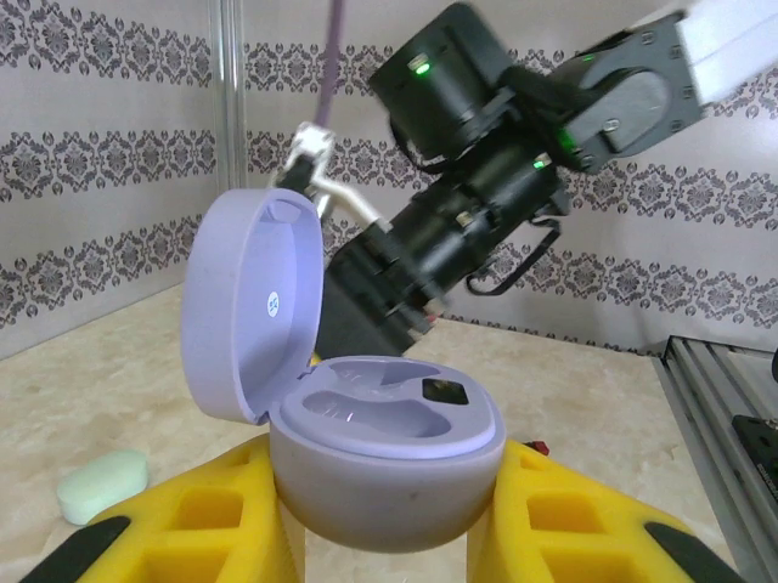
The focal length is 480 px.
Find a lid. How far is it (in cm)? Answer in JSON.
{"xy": [255, 270], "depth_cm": 9.0}
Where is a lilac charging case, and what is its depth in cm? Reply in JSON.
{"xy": [387, 446], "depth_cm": 6.5}
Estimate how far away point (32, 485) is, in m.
0.358
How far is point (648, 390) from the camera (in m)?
0.544
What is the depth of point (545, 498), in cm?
6.9
